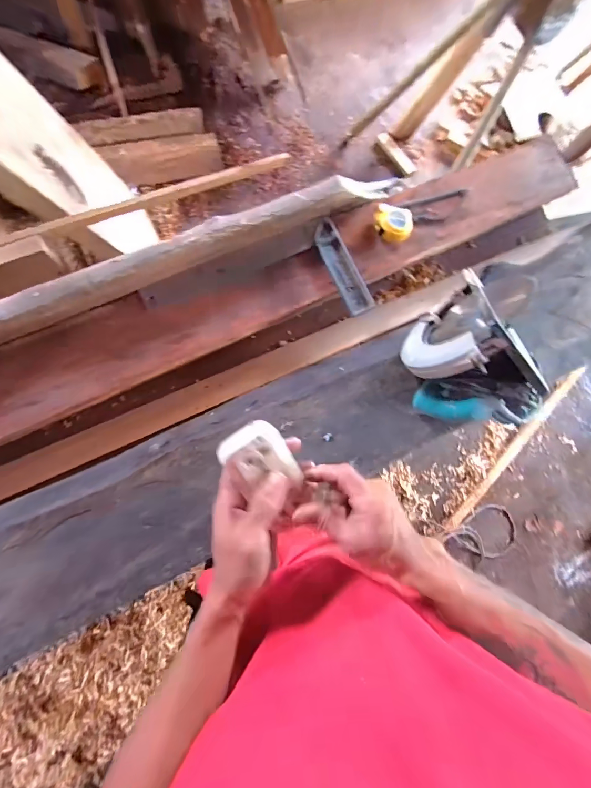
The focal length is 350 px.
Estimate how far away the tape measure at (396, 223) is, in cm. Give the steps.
Edges: (374, 223), (413, 223)
Physical span parallel to the image plane ≈ 7.1 cm
Span in the image = 413 − 374 = 39 px
Depth = focal length × physical span / span in the image = 350 × 7.1 / 39 = 63.7 cm
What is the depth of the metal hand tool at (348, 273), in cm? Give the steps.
Edges: (319, 222), (365, 312)
Physical span parallel to the image plane ≈ 17.5 cm
Span in the image = √((365 − 319)² + (312 − 222)²) = 101 px
Depth = focal length × physical span / span in the image = 350 × 17.5 / 101 = 60.6 cm
